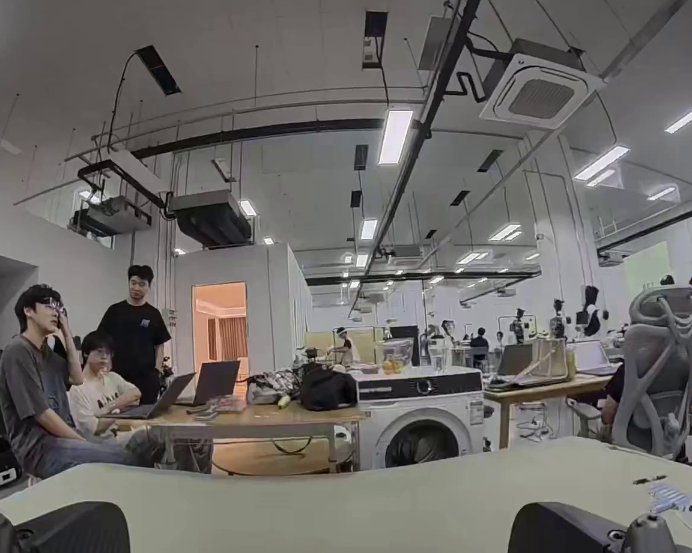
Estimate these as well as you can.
Seen from the camera, the spot at pixel column 117, row 200 lies at a depth of 4.76 meters.
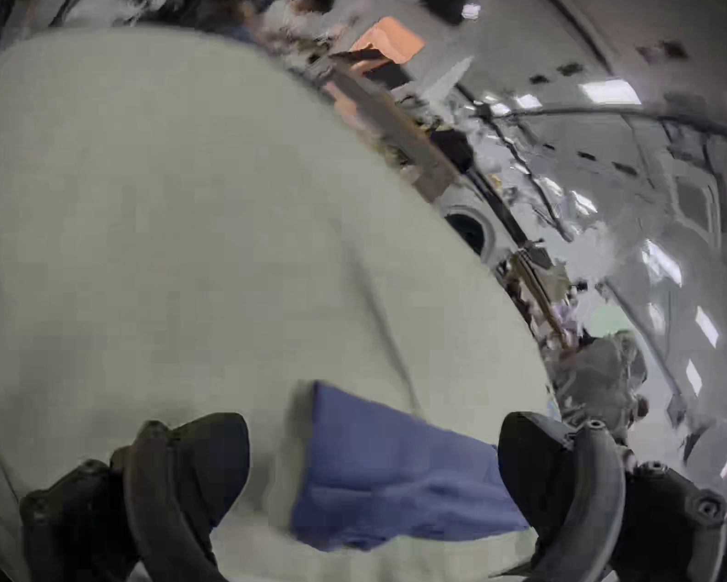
Seen from the camera, the spot at pixel column 459, row 142 lies at a depth of 1.11 meters.
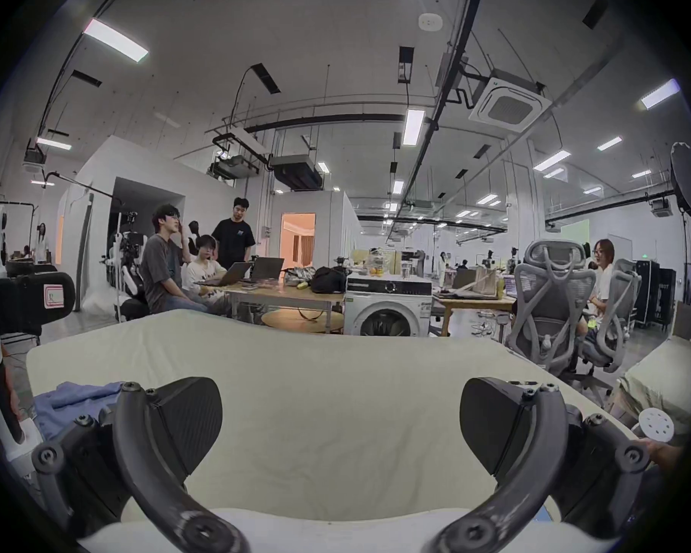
Seen from the camera, the spot at pixel column 215, row 294 lies at a depth of 1.88 meters.
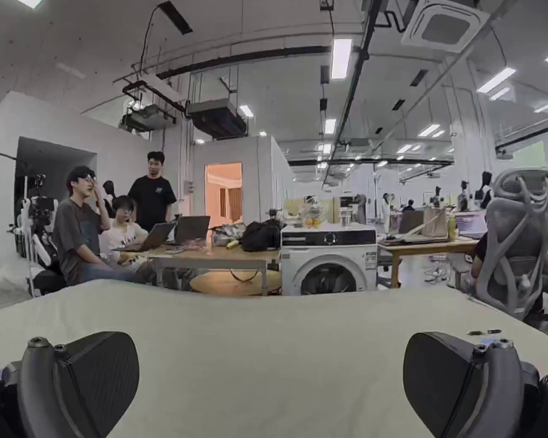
Seen from the camera, the spot at pixel column 190, row 168 lies at a depth of 6.49 meters.
